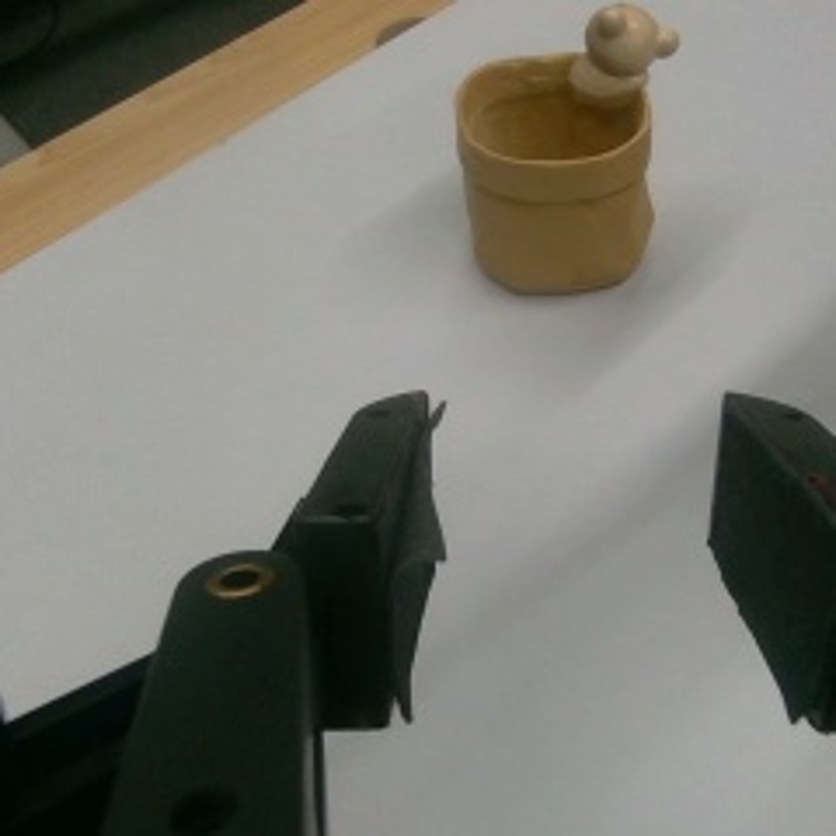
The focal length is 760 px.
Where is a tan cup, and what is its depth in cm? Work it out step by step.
Location: (555, 172)
Edge pixels: (567, 53), (567, 294)
Apparent span = 294 - 53 = 241 px
Actual span ≈ 9.7 cm
Depth = focal length * actual span / apparent span = 760 * 9.7 / 241 = 30.6 cm
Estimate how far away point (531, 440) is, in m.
0.308
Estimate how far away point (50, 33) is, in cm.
160.3
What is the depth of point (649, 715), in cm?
25.5
